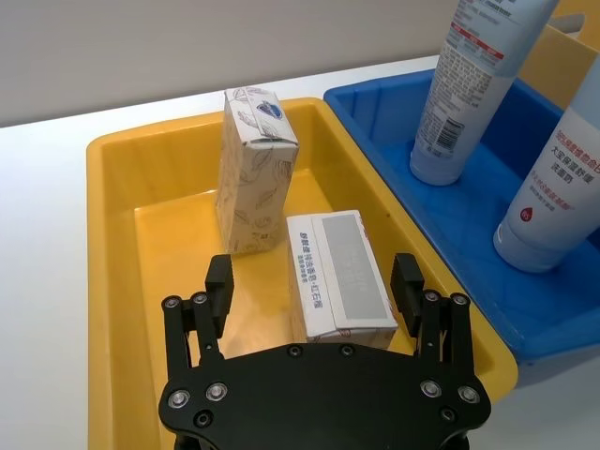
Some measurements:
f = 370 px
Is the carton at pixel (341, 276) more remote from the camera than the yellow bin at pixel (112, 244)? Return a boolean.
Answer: false
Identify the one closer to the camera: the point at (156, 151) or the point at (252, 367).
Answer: point at (252, 367)
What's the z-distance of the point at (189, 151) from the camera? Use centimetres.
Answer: 29.5
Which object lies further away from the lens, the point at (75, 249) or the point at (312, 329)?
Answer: point at (75, 249)
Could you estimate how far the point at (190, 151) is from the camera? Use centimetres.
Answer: 29.6
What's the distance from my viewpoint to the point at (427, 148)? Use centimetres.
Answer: 31.7
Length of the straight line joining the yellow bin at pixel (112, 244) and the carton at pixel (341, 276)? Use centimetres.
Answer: 15.1
